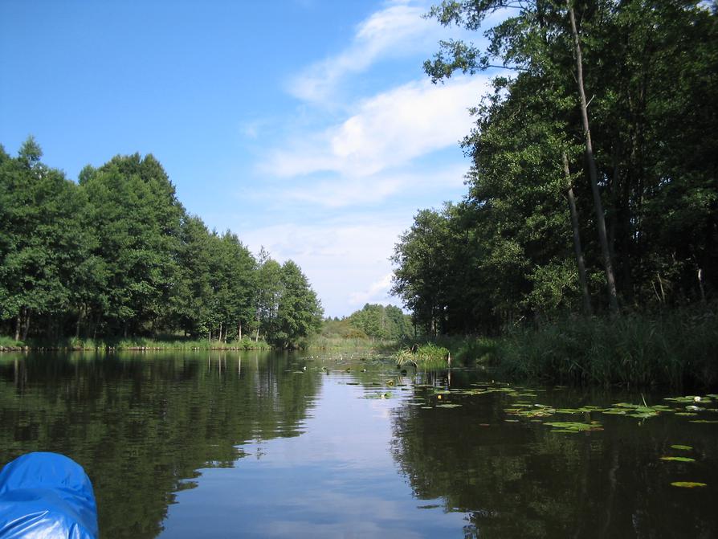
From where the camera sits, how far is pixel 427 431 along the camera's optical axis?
669 cm

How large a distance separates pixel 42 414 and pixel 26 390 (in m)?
3.88

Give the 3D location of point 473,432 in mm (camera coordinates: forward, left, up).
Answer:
(6500, -1428, -2034)

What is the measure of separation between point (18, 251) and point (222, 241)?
1266 inches

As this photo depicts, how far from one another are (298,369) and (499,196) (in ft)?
53.0

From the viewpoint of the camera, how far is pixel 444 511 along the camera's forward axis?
12.3 feet

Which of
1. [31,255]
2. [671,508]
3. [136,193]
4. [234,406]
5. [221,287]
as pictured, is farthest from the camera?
[221,287]

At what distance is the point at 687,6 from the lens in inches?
599

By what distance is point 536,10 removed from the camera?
1778cm

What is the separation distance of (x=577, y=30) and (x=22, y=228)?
120ft

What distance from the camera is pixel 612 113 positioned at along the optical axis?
18891 millimetres

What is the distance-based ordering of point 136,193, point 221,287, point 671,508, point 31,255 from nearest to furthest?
point 671,508, point 31,255, point 136,193, point 221,287

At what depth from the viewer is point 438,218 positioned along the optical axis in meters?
46.8

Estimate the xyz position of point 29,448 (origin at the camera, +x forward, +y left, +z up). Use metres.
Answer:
(5.45, 3.45, -1.87)

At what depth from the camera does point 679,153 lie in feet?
56.4

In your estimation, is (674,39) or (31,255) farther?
(31,255)

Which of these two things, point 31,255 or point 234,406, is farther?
point 31,255

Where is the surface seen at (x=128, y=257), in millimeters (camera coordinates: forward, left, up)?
(44500, 19722, 1029)

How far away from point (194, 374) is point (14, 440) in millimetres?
11012

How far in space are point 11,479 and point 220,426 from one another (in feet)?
16.6

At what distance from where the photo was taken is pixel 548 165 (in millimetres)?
17219

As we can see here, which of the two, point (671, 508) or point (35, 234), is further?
point (35, 234)

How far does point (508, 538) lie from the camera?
10.5 ft
